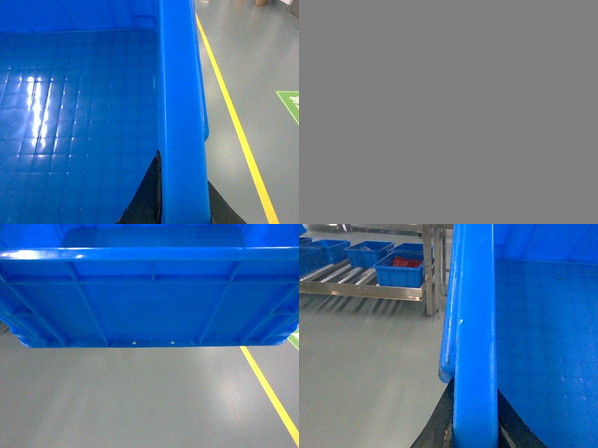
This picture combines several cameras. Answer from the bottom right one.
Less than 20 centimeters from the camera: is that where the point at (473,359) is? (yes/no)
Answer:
yes
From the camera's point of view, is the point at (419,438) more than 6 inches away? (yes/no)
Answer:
no
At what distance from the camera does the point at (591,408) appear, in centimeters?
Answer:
22 centimeters
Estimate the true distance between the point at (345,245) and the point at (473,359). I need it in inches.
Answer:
96 inches
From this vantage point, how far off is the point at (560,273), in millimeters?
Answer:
285 millimeters
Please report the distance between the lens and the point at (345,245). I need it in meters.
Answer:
2.06 meters
